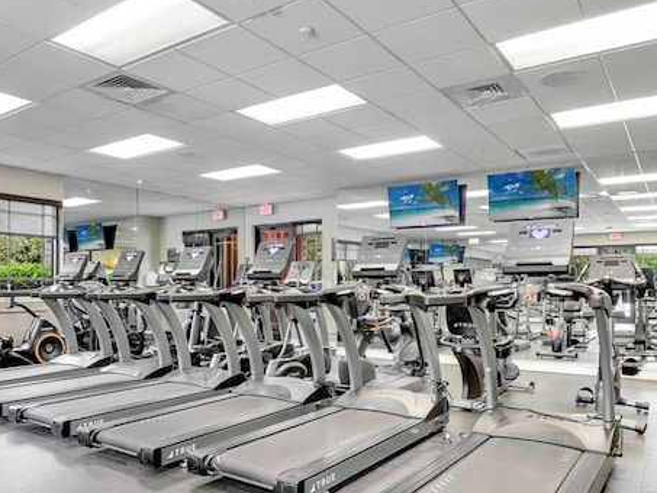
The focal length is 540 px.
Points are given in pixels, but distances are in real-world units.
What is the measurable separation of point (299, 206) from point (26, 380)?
22.5 feet

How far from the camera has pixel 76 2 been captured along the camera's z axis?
3.34m

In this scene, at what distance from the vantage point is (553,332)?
20.9 feet

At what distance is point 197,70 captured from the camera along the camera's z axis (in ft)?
14.5

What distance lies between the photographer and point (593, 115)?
5.71 meters

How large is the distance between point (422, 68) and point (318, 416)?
2.88 m

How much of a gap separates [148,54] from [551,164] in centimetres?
578

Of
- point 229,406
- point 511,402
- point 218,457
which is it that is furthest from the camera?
point 511,402

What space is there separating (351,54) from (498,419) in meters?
2.85

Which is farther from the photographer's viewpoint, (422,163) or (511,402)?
(422,163)

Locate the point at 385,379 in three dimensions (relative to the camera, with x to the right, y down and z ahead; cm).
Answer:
(58, 138, 553)

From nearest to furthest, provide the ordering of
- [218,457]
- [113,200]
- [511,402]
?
[218,457], [511,402], [113,200]

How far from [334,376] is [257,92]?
11.0 feet

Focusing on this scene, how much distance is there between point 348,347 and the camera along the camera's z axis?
14.4 feet

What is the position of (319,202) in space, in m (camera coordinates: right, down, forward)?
(-0.19, -0.87, 10.79)

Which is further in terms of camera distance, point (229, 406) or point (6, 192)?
point (6, 192)

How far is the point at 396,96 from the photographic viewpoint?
16.8 ft

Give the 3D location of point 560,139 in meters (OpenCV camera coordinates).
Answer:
(2.68, -1.22, 6.58)

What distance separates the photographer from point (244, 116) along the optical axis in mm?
5608

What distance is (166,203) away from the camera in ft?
33.9

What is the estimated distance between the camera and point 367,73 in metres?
4.58

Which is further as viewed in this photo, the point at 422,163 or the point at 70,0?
the point at 422,163

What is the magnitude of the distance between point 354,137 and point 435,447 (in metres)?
3.85
